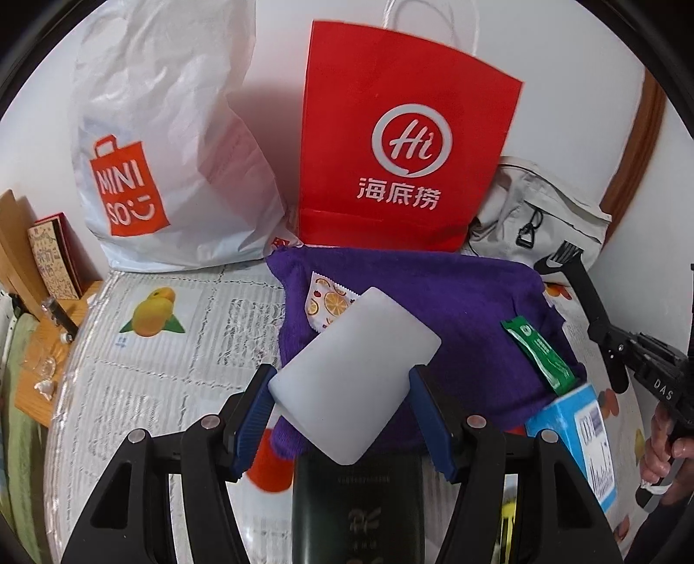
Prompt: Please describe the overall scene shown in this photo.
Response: A gripper with blue-tipped fingers holds a white, block-like object above a table covered with a print-patterned cloth. A purple cloth and several small packages lie on the table, while a white plastic bag, a red paper bag and a pale fabric bag stand against a white wall. A hand holding a black device is visible at the right edge.

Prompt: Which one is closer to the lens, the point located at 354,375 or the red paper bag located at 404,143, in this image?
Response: The point located at 354,375.

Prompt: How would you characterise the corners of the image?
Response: They are darkened by a curved black border.

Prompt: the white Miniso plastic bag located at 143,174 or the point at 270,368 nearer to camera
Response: The point at 270,368.

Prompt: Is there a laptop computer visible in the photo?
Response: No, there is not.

